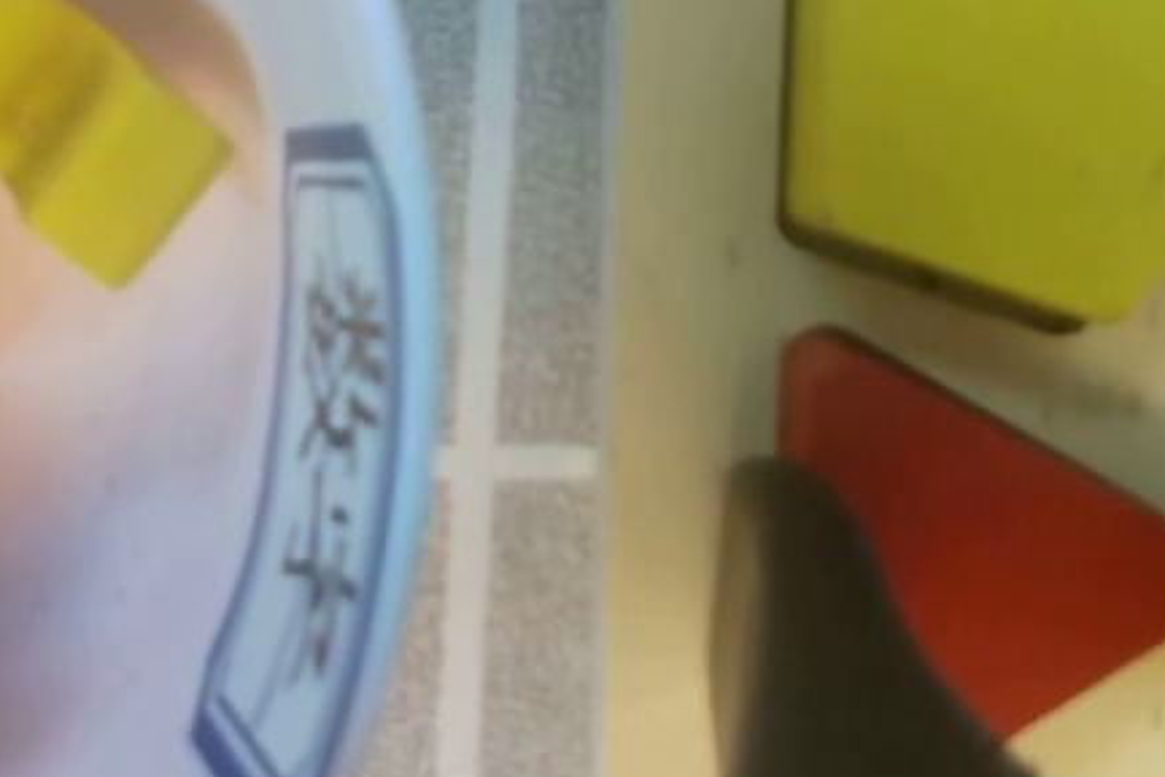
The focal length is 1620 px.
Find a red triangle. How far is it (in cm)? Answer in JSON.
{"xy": [1031, 578], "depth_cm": 12.0}
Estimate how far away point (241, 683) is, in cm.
9.8
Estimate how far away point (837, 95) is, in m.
0.117
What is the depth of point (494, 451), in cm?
12.7
